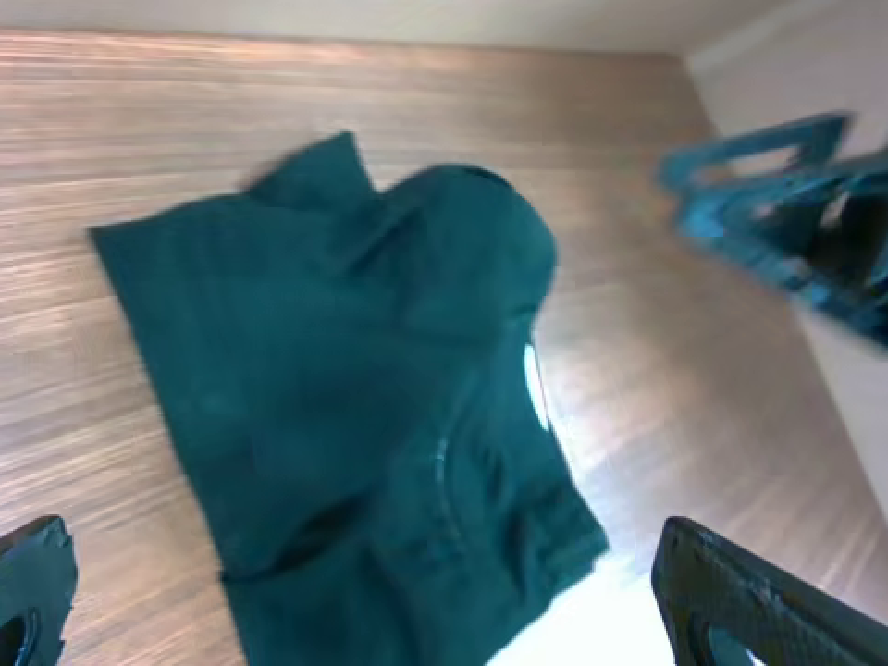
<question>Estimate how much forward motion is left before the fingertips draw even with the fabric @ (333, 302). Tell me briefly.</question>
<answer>Roughly 0.261 metres ahead of the tips.</answer>
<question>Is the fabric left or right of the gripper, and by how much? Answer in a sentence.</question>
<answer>My estimate is 0.021 metres to the left.</answer>
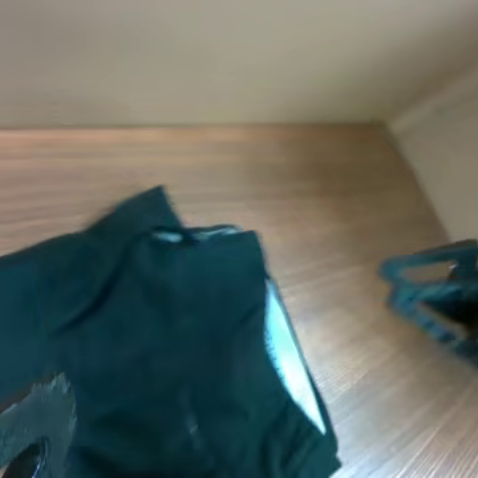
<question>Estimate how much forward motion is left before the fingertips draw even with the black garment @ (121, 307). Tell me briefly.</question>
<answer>Roughly 0.251 metres ahead of the tips.</answer>
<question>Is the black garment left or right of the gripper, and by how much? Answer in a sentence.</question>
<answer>My estimate is 0.149 metres to the left.</answer>
